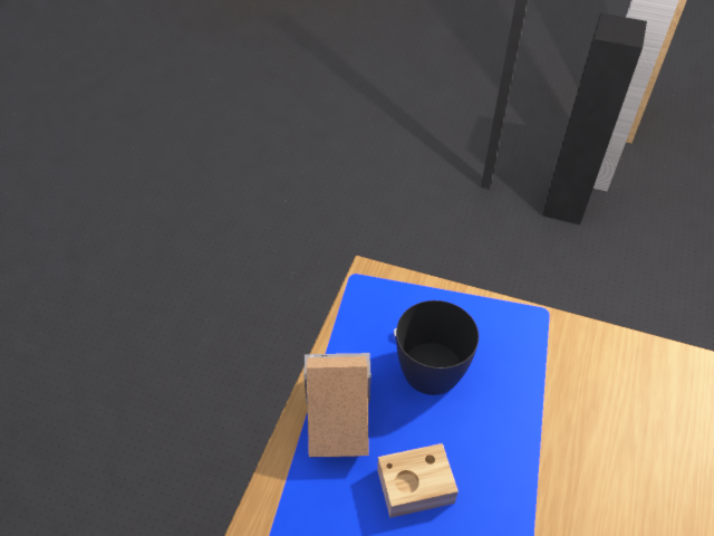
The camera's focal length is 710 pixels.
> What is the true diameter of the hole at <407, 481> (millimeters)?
31 mm.
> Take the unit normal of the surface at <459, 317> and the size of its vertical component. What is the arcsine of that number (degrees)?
4°.
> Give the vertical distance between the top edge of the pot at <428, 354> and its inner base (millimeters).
88 mm.
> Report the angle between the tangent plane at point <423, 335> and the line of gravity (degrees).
13°.
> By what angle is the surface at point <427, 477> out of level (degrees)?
0°.
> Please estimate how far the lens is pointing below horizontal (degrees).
50°.
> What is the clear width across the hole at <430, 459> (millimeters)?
13 mm.
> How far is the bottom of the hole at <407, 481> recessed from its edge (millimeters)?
11 mm.
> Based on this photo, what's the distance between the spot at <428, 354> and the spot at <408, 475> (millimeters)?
200 mm.
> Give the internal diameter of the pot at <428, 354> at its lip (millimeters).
111 mm.
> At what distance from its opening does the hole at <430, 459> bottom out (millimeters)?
15 mm.
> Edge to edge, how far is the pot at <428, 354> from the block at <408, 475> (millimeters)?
82 mm.
